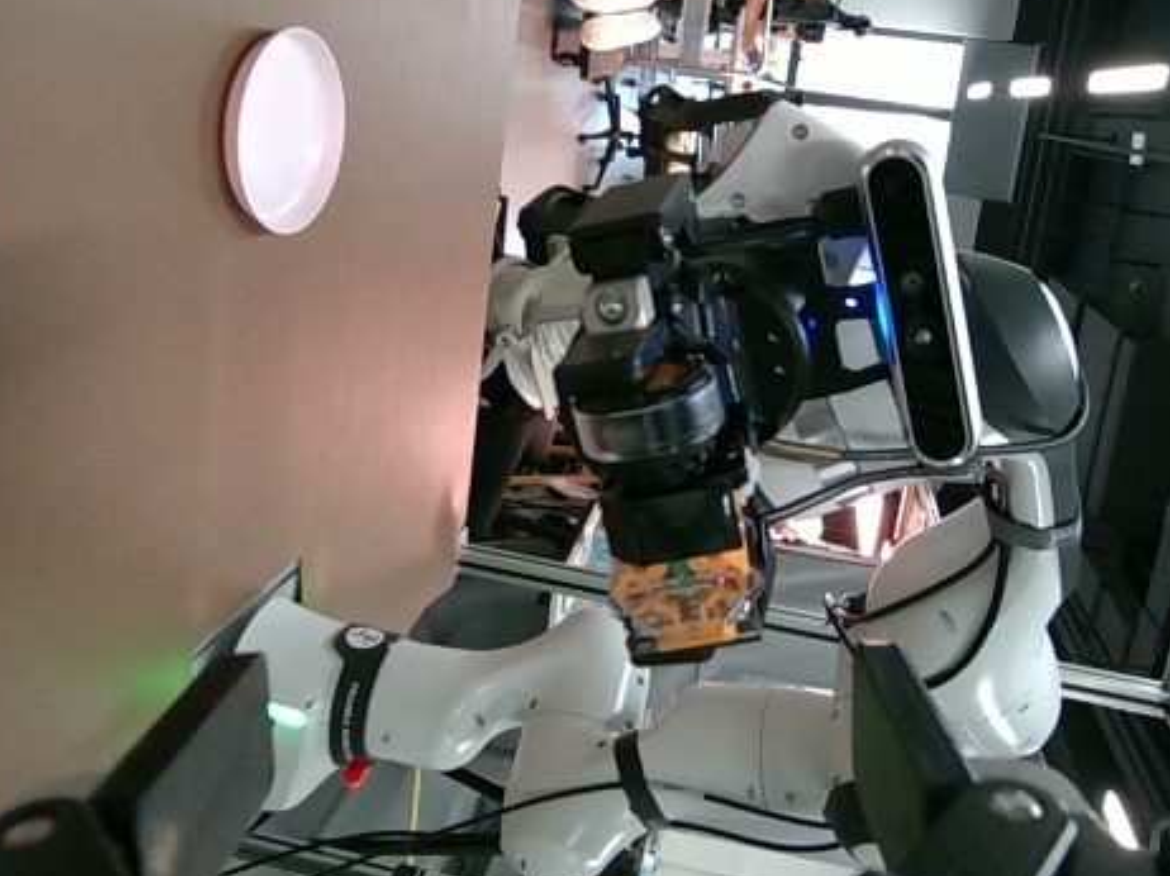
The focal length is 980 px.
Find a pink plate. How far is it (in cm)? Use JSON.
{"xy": [287, 107], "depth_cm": 88.7}
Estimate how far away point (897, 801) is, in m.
0.124
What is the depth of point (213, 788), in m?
0.129
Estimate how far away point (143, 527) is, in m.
0.789
